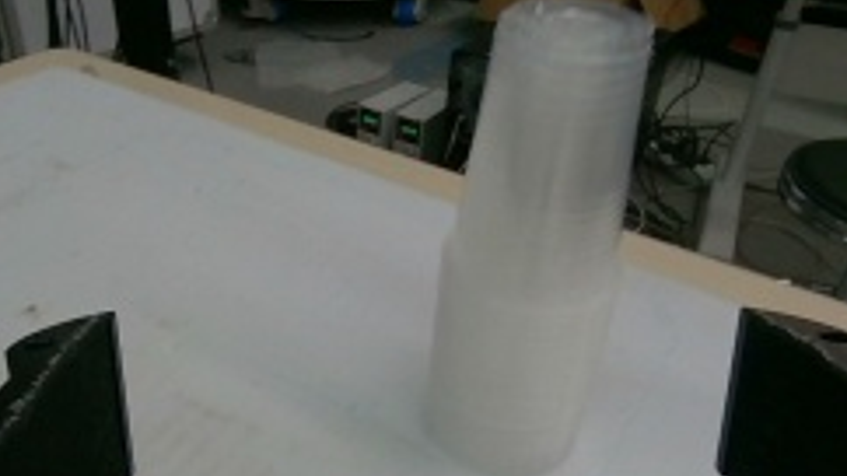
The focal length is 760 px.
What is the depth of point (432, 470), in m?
0.328
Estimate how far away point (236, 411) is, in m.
0.355
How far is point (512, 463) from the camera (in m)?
0.320
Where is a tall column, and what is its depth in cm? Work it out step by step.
Pixel: (537, 232)
Opposite edges: (453, 223), (616, 249)
Size in pixels = sqrt((616 - 453)^2 + (249 - 223)^2) = 165 px
True size: about 5.9 cm
Depth = focal length * true size / size in pixels = 760 * 5.9 / 165 = 27.2 cm
